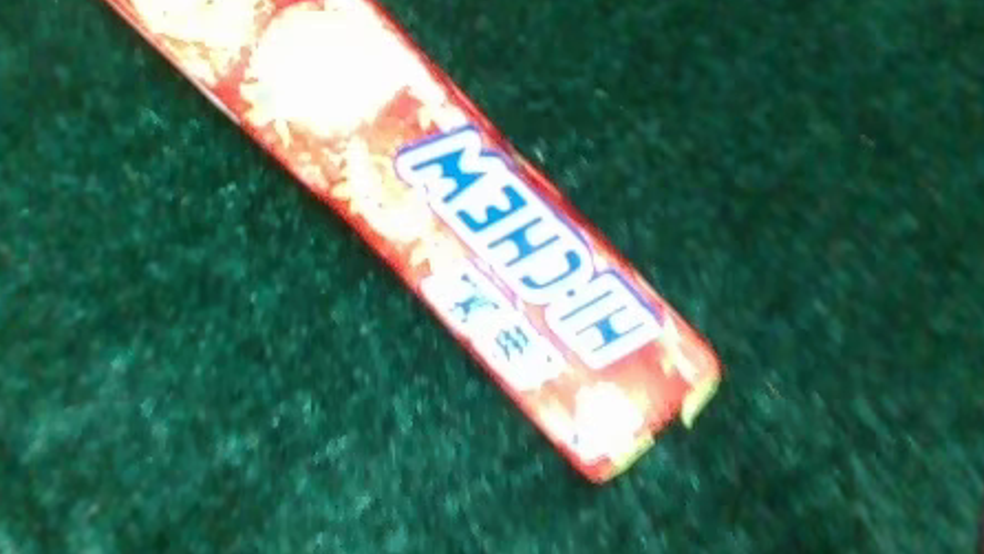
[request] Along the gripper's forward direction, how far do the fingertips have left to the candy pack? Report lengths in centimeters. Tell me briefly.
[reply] Something like 9.5 centimetres.
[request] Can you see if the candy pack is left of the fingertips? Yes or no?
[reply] Yes
